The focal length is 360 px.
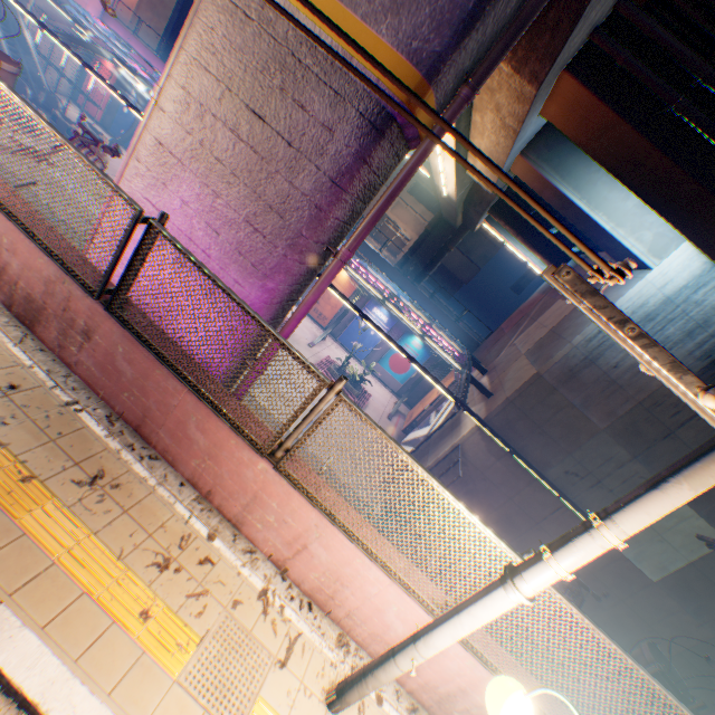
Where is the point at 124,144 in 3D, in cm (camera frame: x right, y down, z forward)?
(-1879, -1717, 2884)

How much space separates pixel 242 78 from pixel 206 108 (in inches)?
25.7

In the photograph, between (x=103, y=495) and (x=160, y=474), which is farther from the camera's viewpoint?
(x=160, y=474)

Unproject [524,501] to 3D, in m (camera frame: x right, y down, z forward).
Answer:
(6.89, 5.92, 14.74)

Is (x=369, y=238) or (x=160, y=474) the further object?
(x=369, y=238)

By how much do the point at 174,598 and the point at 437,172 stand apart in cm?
1743

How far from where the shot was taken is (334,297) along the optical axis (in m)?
27.2

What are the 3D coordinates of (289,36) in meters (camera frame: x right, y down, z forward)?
(-0.83, -3.92, 4.37)

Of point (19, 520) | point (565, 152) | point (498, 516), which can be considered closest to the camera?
point (19, 520)

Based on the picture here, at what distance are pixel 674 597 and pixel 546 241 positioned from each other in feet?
60.7

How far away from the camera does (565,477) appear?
46.2ft

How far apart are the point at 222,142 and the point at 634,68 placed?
7.40 m

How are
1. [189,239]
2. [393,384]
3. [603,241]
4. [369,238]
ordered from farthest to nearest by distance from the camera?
[369,238] > [393,384] > [603,241] > [189,239]

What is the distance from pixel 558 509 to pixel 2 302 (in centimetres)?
1742

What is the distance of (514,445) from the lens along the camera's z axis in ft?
47.0

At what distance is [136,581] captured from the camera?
10.6ft

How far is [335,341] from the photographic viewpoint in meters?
28.0

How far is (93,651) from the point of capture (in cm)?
273

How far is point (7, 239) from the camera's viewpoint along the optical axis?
411cm

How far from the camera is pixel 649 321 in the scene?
1218 centimetres

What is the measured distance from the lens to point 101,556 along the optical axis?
3.19 meters

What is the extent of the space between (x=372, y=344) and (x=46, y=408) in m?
23.9

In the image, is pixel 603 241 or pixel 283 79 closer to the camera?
pixel 283 79
